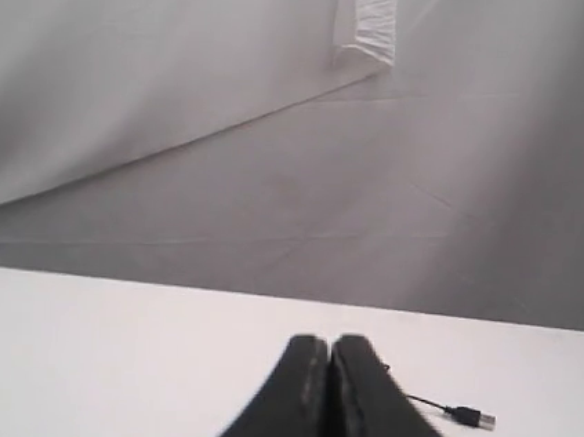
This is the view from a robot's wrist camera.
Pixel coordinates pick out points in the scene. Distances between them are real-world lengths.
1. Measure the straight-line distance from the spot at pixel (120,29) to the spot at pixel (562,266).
Roughly 82.5 centimetres
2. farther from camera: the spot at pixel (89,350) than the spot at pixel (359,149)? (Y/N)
N
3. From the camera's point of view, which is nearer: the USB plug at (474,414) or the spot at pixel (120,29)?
The USB plug at (474,414)
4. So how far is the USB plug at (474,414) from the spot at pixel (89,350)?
Roughly 34.7 centimetres
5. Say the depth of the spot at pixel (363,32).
Roughly 106.8 centimetres
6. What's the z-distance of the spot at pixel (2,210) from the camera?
Roughly 127.2 centimetres
